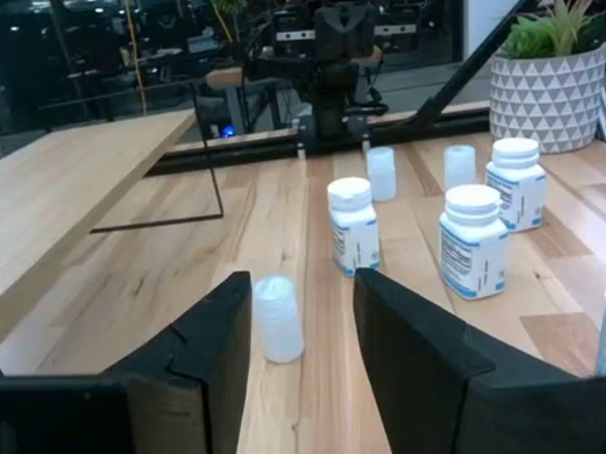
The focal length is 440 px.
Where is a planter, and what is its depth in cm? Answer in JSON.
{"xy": [545, 104], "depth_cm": 56.3}
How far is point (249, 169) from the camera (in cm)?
75.4
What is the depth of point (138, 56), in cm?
405.3
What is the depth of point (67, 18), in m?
3.999
